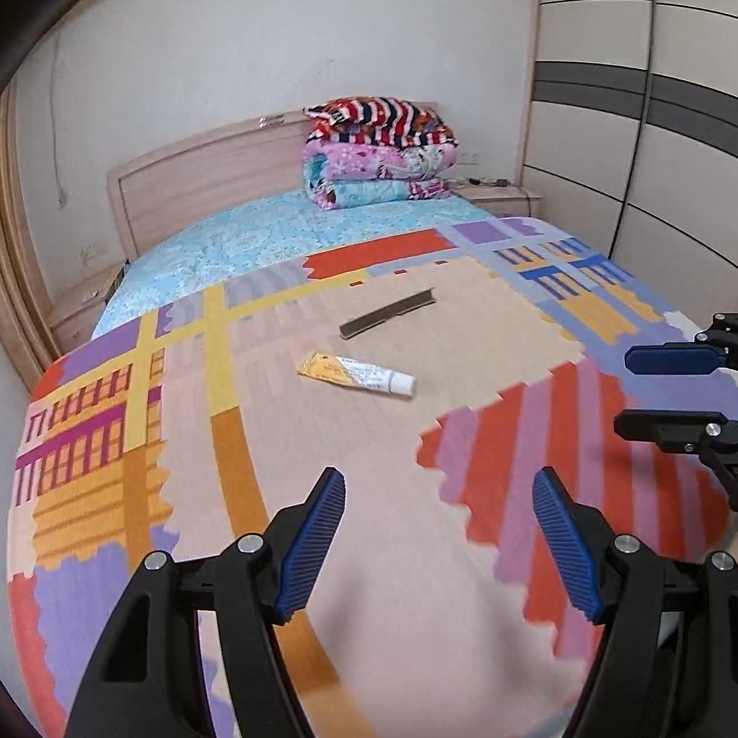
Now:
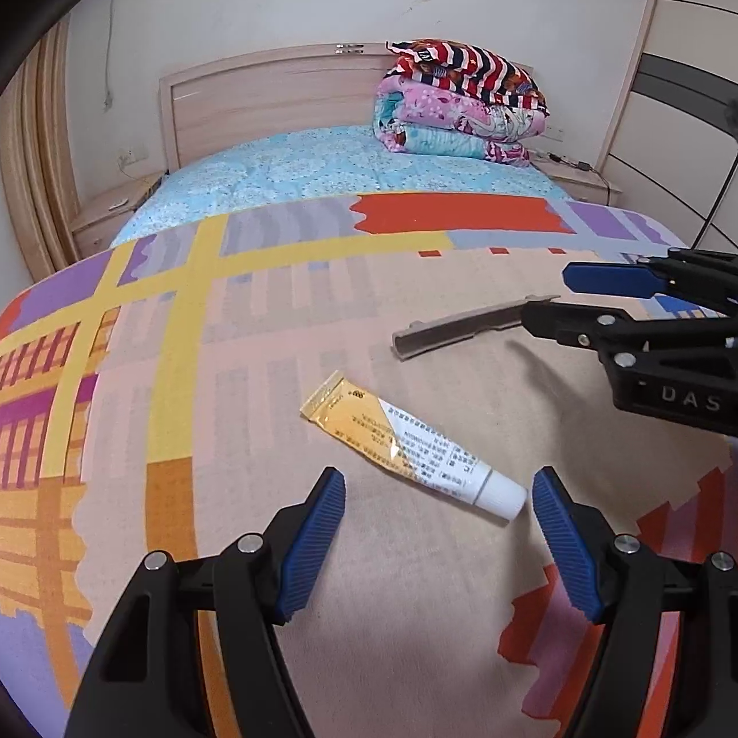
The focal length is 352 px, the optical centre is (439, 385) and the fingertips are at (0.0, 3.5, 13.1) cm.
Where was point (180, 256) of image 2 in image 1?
[197, 313]
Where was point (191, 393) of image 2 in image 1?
[232, 379]
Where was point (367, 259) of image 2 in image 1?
[320, 294]
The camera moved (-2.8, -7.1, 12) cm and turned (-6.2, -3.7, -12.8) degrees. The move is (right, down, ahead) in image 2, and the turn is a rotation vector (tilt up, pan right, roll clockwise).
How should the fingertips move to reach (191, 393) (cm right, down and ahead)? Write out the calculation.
Same point in image 1: (232, 379)
Lens distortion: too large to triangulate
Estimated depth ≈ 13.3 cm
Right of the camera ≈ -11.5 cm
Down from the camera ≈ 0.4 cm
Offset = (right, down, depth) - fingertips = (-11.5, 0.4, 13.3) - (0.0, 3.5, 13.1) = (-11.5, -3.1, 0.2) cm
Between the fingers? no
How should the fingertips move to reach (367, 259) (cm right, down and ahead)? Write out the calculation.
Same point in image 1: (320, 294)
Lens distortion: too large to triangulate
Estimated depth ≈ 20.2 cm
Right of the camera ≈ -4.4 cm
Down from the camera ≈ -7.8 cm
Offset = (right, down, depth) - fingertips = (-4.4, -7.8, 20.2) - (0.0, 3.5, 13.1) = (-4.4, -11.3, 7.1) cm
Between the fingers? no
